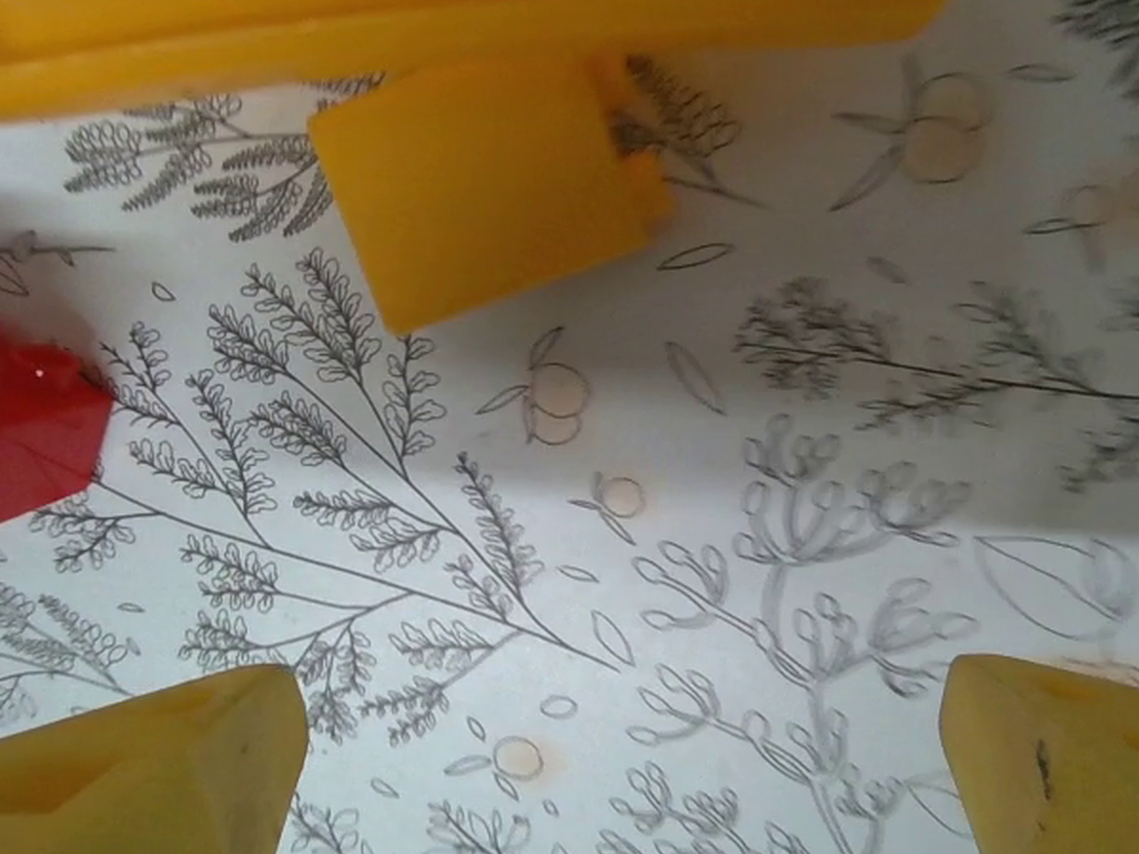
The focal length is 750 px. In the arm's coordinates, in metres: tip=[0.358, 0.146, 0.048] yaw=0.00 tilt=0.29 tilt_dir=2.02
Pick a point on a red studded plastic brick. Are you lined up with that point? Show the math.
Red studded plastic brick: at (52, 413)
Where the gripper would land: (644, 588)
Error right in the image ≈ -0.093 m
Error up in the image ≈ 0.032 m
Image right, in the arm's axes = (cos(yaw), sin(yaw)) = (cos(0.00), sin(0.00)) = (1.000, 0.000)
Image up, in the arm's axes = (-sin(yaw), cos(yaw)) = (0.000, 1.000)
Move = error right · image right + error up · image up = -0.093 · (1.000, 0.000) + 0.032 · (0.000, 1.000) = (-0.093, 0.032) m
New position = tip + move = (0.358, 0.146) + (-0.093, 0.032) = (0.265, 0.178) m
Length of the move = √((-0.093)² + 0.032²) = 0.098 m
Lined up (within 0.02 m)? 0.098 ≥ 0.02, so no
